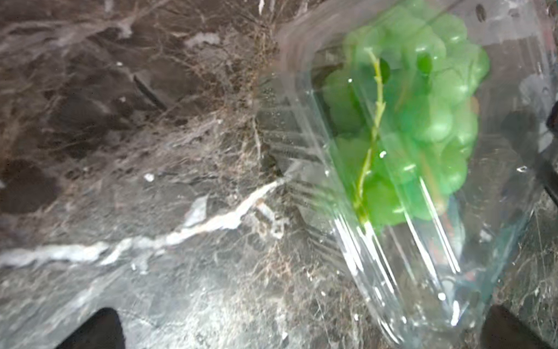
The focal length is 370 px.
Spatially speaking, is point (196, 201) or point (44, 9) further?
point (196, 201)

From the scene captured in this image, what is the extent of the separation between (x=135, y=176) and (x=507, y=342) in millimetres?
126

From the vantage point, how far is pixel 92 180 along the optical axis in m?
0.137

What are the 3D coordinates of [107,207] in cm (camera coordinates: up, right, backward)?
(-1.0, -6.2, -14.0)

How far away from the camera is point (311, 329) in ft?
0.657

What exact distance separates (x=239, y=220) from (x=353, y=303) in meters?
0.089

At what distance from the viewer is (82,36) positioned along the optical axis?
129 mm

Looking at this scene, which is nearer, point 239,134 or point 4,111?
point 4,111

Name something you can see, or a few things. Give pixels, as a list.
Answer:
- clear container (458, 282)

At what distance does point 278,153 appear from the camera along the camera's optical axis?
7.10 inches

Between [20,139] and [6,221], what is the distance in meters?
0.025

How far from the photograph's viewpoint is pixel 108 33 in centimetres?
13.4

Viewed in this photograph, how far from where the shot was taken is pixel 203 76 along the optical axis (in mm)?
156

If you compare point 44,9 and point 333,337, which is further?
point 333,337

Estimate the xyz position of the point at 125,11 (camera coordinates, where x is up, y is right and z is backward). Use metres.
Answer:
(0.058, -0.058, -0.136)

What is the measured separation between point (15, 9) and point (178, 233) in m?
0.093

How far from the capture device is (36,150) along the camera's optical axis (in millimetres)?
126

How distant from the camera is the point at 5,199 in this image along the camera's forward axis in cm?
12.3
